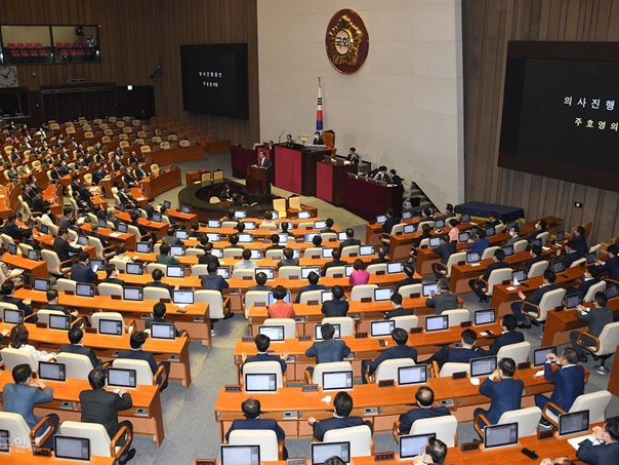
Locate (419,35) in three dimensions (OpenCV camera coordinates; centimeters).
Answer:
(338, -604, 1766)

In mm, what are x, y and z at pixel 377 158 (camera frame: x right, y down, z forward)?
(2410, -2608, 20366)

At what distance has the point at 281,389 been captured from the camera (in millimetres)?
7238

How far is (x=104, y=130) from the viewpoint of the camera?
28685 mm

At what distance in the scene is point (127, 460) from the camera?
22.9 feet

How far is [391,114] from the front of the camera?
1933 centimetres

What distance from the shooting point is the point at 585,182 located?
1392cm

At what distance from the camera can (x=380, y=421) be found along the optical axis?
293 inches

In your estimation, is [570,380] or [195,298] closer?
[570,380]

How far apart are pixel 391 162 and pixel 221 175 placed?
6.45 meters

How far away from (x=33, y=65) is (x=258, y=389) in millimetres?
28650

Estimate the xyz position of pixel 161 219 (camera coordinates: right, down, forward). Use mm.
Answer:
(-3949, -356, 15479)

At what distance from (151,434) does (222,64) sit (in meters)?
22.2

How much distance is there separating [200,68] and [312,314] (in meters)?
21.6

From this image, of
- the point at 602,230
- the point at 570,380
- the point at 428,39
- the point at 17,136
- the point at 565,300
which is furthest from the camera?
the point at 17,136

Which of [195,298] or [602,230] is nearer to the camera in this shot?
[195,298]

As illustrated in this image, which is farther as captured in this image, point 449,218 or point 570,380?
point 449,218

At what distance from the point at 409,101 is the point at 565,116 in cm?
549

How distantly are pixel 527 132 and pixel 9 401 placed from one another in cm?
1330

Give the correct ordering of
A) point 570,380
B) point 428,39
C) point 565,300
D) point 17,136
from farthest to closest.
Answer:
point 17,136 > point 428,39 > point 565,300 > point 570,380

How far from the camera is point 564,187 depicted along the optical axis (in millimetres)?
15024

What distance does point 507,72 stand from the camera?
15.4 meters

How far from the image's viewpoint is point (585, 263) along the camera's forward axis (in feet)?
38.3
